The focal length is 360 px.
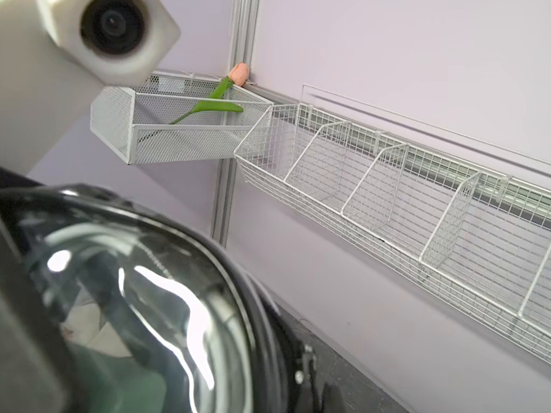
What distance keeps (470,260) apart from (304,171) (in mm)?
335

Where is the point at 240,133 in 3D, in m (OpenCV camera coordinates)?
(-0.062, -0.130, 0.690)

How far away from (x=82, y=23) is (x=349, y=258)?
62.3 centimetres

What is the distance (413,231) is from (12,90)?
0.549 meters

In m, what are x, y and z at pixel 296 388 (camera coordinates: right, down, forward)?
(0.005, 0.040, 0.084)

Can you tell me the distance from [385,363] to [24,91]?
667mm

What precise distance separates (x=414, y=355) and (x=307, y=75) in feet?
1.650

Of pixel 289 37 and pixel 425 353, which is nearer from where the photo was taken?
pixel 425 353

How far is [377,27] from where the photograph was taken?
0.549 metres

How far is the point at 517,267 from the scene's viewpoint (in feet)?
1.498

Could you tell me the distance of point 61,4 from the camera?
0.280 feet

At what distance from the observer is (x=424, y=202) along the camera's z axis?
1.774ft

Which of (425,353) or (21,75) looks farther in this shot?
(425,353)

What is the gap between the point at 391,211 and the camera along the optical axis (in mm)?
583

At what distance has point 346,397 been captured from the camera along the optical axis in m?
0.594

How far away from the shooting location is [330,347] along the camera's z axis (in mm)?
713

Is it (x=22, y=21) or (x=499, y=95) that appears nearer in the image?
(x=22, y=21)

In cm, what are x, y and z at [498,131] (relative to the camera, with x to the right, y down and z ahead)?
(29.5, -9.2, 44.3)

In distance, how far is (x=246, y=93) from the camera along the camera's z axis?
0.738 m

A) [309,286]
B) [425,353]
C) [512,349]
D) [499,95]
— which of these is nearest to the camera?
[499,95]

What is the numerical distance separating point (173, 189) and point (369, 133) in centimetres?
44.0

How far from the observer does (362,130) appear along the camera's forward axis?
0.590 m

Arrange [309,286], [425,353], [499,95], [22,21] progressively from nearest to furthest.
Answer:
[22,21] < [499,95] < [425,353] < [309,286]
